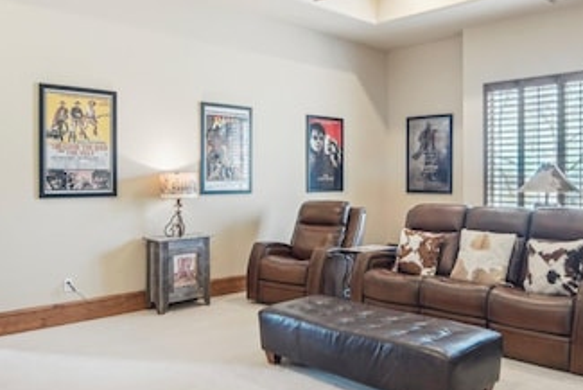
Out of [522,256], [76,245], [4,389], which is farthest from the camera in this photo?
[76,245]

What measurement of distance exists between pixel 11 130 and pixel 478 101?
16.3 ft

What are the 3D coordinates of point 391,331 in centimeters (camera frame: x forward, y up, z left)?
(332, -79, -59)

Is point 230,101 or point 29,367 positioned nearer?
point 29,367

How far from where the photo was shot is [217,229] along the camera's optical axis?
6389mm

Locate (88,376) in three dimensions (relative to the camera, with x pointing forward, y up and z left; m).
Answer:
(3.88, -1.18, 1.30)

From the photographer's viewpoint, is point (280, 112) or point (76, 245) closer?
point (76, 245)

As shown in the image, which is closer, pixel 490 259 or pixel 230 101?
pixel 490 259

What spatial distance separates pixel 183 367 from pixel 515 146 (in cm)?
447

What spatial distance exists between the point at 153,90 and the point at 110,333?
236cm

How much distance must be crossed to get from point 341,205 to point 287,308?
7.78 ft

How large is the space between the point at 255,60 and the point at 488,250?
354cm

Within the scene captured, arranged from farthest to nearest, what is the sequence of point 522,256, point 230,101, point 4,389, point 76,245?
point 230,101 > point 76,245 > point 522,256 > point 4,389

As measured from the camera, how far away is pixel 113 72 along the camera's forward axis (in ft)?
18.2

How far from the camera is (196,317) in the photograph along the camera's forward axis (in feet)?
17.9

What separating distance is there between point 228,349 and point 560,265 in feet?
8.22

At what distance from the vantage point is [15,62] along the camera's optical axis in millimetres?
4987

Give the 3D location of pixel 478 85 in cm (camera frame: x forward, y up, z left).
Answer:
(678, 133, -228)

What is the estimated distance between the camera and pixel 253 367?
3945mm

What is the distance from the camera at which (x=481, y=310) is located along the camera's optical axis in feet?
13.5

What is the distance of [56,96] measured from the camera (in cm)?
519

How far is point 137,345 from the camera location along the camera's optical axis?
14.9 feet

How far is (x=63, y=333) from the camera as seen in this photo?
4979 mm
